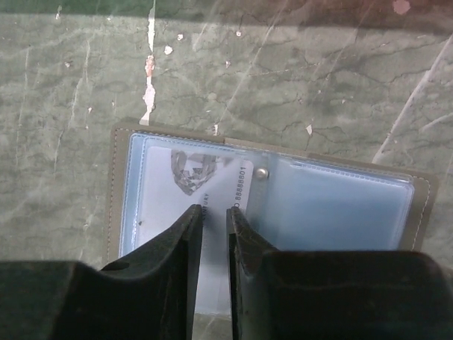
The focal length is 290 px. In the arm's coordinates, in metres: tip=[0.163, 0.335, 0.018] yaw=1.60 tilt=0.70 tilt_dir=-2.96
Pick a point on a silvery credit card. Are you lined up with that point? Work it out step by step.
Silvery credit card: at (180, 178)
Spot straight below the gripper: (221, 206)
Error right in the image ≈ -0.022 m
Error up in the image ≈ 0.015 m
Image right, in the arm's axes = (cos(yaw), sin(yaw)) = (cos(1.60), sin(1.60)) = (-0.029, 1.000)
Image up, in the arm's axes = (-sin(yaw), cos(yaw)) = (-1.000, -0.029)
Move = error right × image right + error up × image up = -0.022 × (-0.029, 1.000) + 0.015 × (-1.000, -0.029) = (-0.014, -0.022) m
New position = tip + move = (0.163, 0.335) + (-0.014, -0.022) = (0.149, 0.313) m
Length of the move = √((-0.014)² + (-0.022)²) = 0.026 m
Lined up (within 0.02 m)? 0.026 ≥ 0.02, so no
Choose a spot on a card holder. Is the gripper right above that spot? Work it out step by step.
Card holder: at (307, 201)
Spot straight below the gripper: (221, 206)
Error right in the image ≈ 0.044 m
Error up in the image ≈ 0.005 m
Image right, in the arm's axes = (cos(yaw), sin(yaw)) = (cos(1.60), sin(1.60)) = (-0.029, 1.000)
Image up, in the arm's axes = (-sin(yaw), cos(yaw)) = (-1.000, -0.029)
Move = error right × image right + error up × image up = 0.044 × (-0.029, 1.000) + 0.005 × (-1.000, -0.029) = (-0.006, 0.044) m
New position = tip + move = (0.163, 0.335) + (-0.006, 0.044) = (0.157, 0.379) m
Length of the move = √((-0.006)² + 0.044²) = 0.044 m
Lined up (within 0.02 m)? 0.044 ≥ 0.02, so no
